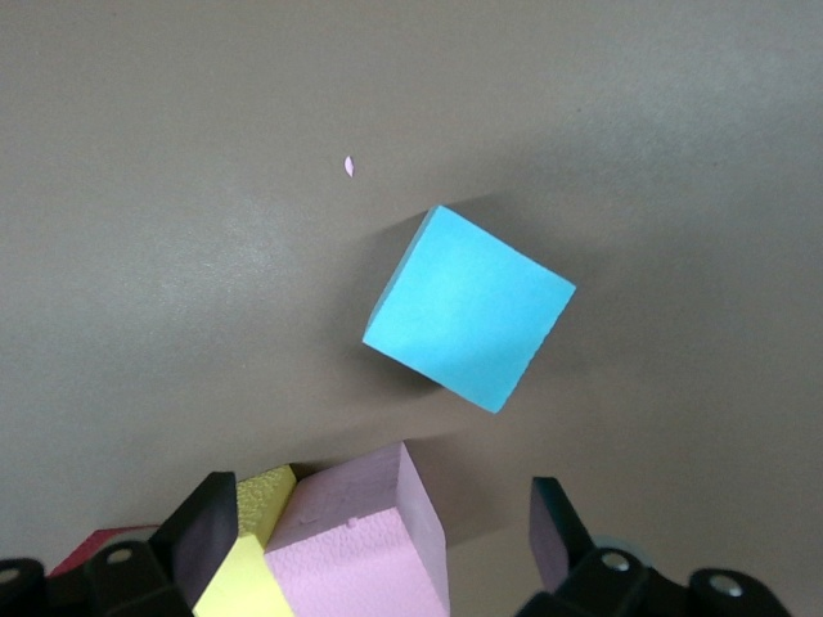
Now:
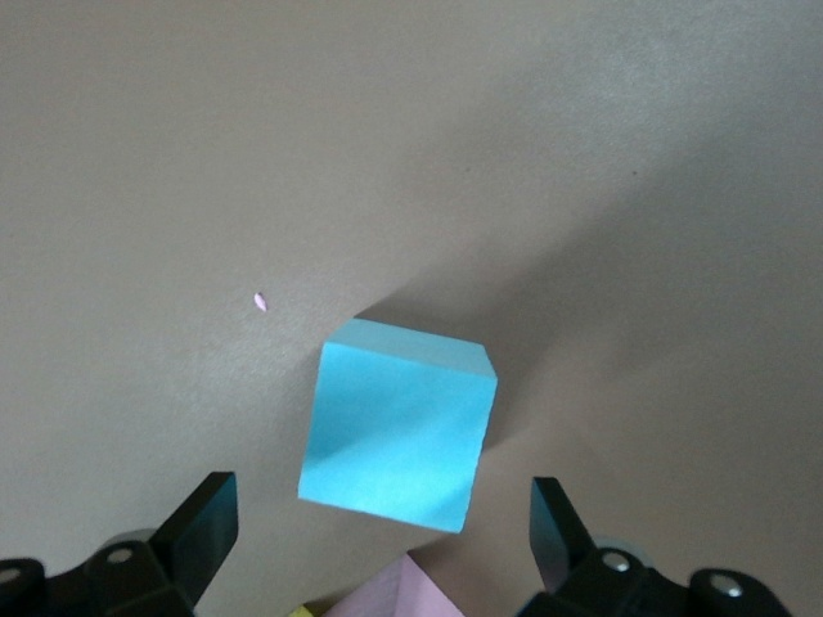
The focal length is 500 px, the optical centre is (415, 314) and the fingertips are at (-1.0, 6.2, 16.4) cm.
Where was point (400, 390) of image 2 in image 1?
[491, 271]
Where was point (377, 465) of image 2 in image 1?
[444, 333]
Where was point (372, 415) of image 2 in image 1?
[457, 287]
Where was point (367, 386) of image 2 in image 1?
[461, 259]
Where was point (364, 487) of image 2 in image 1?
[426, 349]
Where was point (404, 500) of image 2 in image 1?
[457, 371]
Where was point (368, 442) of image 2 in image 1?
[445, 310]
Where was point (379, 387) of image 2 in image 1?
[473, 264]
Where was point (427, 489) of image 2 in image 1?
[482, 367]
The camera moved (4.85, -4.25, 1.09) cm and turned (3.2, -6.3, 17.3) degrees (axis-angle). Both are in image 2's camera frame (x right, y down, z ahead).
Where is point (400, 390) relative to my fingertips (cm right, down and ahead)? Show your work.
In image 1: (491, 271)
Lens distortion: small
Without the rotation = (491, 271) rotated by (-3.2, 6.3, -17.3) degrees = (535, 269)
Disparity in x = 535 − 400 = 135 px
Pixels from centre = 535 − 415 = 120 px
Depth = (focal length × move right − pixels from centre × move ahead) ÷ disparity = (500 × 4.85 − 120 × 1.09) ÷ 135 = (2425 − 130.8) ÷ 135 = 2294.2 ÷ 135 = 17.0 cm
Right of the camera = (x − centre x) × depth ÷ focal length = (400 − 415) × 17.0 ÷ 500 = -0.5 cm
Down from the camera = (y − centre y) × depth ÷ focal length = (390 − 314) × 17.0 ÷ 500 = 2.6 cm
Offset = (right, down, depth) − fingertips = (-0.5, 2.6, 17.0) − (-1.0, 6.2, 16.4) = (0.5, -3.6, 0.6) cm
Between the fingers? no
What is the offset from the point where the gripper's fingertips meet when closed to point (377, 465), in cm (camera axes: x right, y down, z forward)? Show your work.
In image 1: (444, 333)
Lens distortion: small
Without the rotation = (444, 333) rotated by (-3.2, 6.3, -17.3) degrees = (508, 343)
Disparity in x = 508 − 377 = 131 px
Pixels from centre = 508 − 415 = 93 px
Depth = (focal length × move right − pixels from centre × move ahead) ÷ disparity = (500 × 4.85 − 93 × 1.09) ÷ 131 = (2425 − 101.37) ÷ 131 = 2323.63 ÷ 131 = 17.7 cm
Right of the camera = (x − centre x) × depth ÷ focal length = (377 − 415) × 17.7 ÷ 500 = -1.3 cm
Down from the camera = (y − centre y) × depth ÷ focal length = (465 − 314) × 17.7 ÷ 500 = 5.3 cm
Offset = (right, down, depth) − fingertips = (-1.3, 5.3, 17.7) − (-1.0, 6.2, 16.4) = (-0.3, -0.9, 1.3) cm
Between the fingers? maybe
